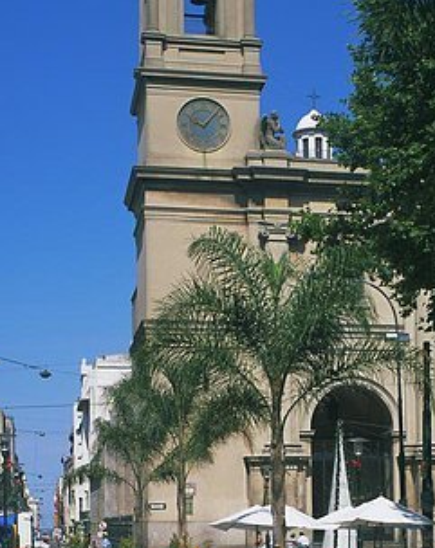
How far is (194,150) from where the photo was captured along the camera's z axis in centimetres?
6470

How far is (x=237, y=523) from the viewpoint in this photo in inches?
1537

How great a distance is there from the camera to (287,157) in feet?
212

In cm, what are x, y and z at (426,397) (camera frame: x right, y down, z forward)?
(471, 279, 3429)

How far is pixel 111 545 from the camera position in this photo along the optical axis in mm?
61506

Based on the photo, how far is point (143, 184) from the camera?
6352cm

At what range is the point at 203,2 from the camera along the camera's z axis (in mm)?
66009

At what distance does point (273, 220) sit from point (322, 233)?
99.8 ft

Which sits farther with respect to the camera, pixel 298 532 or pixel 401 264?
pixel 298 532

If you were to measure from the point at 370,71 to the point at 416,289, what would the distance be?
4.18 metres

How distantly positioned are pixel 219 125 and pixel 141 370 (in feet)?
78.1

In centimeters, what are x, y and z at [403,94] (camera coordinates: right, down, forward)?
(316, -305, 2569)

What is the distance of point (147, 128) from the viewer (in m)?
64.0

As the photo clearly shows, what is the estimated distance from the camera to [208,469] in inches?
2460

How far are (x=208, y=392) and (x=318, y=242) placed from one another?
724 cm

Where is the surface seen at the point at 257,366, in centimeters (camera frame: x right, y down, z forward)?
(65, 151, 2494)

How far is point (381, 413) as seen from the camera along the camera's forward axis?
218 ft

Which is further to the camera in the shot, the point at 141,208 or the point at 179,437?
the point at 141,208

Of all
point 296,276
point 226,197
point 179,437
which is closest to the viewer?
point 296,276

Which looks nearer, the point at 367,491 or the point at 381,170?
the point at 381,170

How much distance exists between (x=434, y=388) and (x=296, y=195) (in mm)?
10108

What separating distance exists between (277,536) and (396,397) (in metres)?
41.5

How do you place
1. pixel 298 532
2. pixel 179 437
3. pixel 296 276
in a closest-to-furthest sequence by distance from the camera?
pixel 296 276 → pixel 179 437 → pixel 298 532
